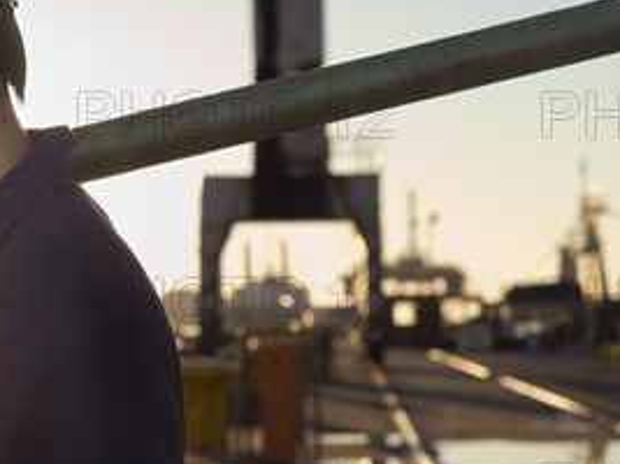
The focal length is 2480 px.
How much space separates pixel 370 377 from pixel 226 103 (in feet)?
206

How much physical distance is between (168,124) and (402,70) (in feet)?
0.74

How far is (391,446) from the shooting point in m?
30.9

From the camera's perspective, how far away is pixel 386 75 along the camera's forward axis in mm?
2097

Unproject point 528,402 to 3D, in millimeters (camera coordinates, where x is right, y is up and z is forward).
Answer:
(3859, -3016, 43930)

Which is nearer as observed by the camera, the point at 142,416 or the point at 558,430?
the point at 142,416

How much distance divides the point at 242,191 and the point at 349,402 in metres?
4.52

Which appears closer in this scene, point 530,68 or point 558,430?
point 530,68

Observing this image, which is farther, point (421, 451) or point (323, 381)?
point (323, 381)

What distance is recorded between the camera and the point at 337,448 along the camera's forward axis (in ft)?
101

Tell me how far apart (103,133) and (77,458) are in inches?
16.4

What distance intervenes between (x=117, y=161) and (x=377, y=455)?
27.0 metres

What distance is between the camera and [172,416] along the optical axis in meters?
1.95

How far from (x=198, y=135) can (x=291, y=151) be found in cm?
4515

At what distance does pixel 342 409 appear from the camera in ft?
141

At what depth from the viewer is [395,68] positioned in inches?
82.4

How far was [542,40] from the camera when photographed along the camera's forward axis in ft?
6.78

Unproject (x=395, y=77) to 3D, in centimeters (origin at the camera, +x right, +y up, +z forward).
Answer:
(7, 13, 209)

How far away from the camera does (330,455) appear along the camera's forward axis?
29.4 m

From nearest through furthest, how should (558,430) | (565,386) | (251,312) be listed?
(558,430), (251,312), (565,386)

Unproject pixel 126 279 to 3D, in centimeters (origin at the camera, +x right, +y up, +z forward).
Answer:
(-15, -4, 202)

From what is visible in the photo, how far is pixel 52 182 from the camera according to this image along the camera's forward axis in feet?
6.92

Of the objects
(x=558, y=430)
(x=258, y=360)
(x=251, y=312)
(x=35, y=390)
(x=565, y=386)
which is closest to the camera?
(x=35, y=390)
